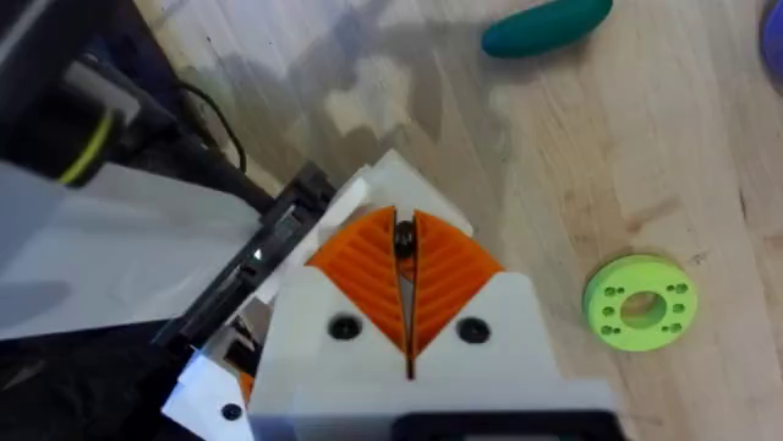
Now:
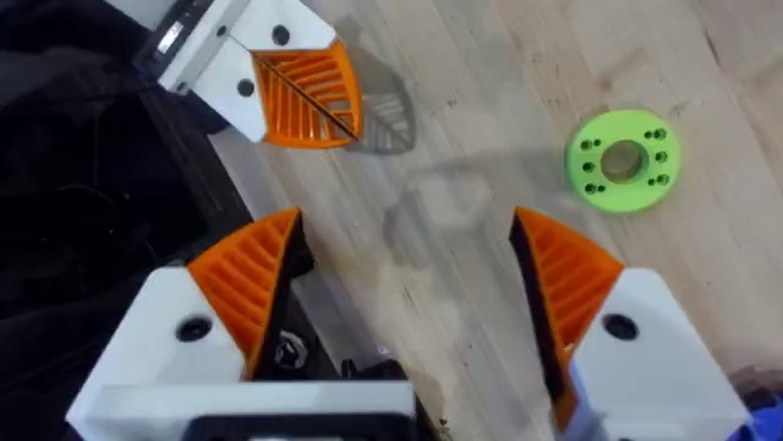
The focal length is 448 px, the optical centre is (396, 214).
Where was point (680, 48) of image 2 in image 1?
[713, 202]
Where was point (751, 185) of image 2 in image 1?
[749, 328]
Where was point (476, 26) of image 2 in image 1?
[510, 155]
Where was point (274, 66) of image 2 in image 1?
hidden
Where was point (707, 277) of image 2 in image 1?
[693, 399]
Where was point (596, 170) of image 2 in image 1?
[615, 315]
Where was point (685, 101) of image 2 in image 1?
[707, 251]
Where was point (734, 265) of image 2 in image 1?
[718, 390]
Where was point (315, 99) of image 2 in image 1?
hidden
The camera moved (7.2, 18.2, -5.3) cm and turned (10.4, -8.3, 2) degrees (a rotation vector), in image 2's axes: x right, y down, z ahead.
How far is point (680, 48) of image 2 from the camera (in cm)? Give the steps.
Match in image 1: (713, 202)
Lens distortion: small
With the camera's turn undone = (713, 202) rotated by (-10.4, 8.3, -2) degrees = (827, 274)
Parallax in y = 274 - 48 = 226 px
Pixels from centre = 274 - 214 = 60 px
Depth = (focal length · move down - pixels from centre · move ahead) / parallax = (448 · 18.2 - 60 · (-5.3)) / 226 = (8153.6 - (-318)) / 226 = 8471.6 / 226 = 37.5 cm
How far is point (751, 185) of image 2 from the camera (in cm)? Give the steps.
Match in image 1: (749, 328)
Lens distortion: small
With the camera's turn undone = (749, 328) rotated by (-10.4, 8.3, -2) degrees = (907, 428)
Parallax in y = 428 - 185 = 243 px
Pixels from centre = 428 - 214 = 214 px
Depth = (focal length · move down - pixels from centre · move ahead) / parallax = (448 · 18.2 - 214 · (-5.3)) / 243 = (8153.6 - (-1134.2)) / 243 = 9287.8 / 243 = 38.2 cm
